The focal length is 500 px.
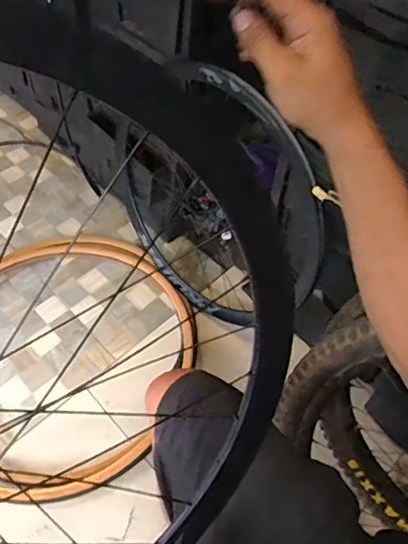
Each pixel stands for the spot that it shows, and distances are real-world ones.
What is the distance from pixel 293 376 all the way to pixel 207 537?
1.129ft

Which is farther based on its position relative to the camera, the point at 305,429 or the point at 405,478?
the point at 405,478

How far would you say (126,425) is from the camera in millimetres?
1176

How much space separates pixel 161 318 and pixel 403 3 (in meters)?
0.937

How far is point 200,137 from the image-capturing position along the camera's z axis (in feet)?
3.758

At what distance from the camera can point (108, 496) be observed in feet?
3.573

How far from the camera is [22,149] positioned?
1707mm

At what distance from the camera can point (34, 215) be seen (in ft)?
5.110

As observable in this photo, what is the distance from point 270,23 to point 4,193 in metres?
1.401

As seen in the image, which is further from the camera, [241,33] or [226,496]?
[226,496]

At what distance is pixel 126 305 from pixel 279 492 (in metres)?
0.784

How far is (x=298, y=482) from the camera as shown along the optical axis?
61.7 centimetres

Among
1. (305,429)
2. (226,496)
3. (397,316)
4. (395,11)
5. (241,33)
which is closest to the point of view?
(241,33)

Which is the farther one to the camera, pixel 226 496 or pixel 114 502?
pixel 114 502

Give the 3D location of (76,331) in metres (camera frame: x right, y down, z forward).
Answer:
(-0.327, 0.148, 1.293)

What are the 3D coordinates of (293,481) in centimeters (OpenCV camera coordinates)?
(10.2, 23.8, 61.3)

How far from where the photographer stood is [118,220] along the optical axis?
151.0cm

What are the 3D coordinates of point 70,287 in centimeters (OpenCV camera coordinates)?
(-37.5, 4.2, 140.0)

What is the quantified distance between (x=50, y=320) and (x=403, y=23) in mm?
1053

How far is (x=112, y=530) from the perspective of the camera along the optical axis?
3.471 feet

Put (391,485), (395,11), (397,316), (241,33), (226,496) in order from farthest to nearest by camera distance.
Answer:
(391,485) → (395,11) → (226,496) → (397,316) → (241,33)

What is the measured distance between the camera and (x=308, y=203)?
95.4cm

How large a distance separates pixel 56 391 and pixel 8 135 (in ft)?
3.428
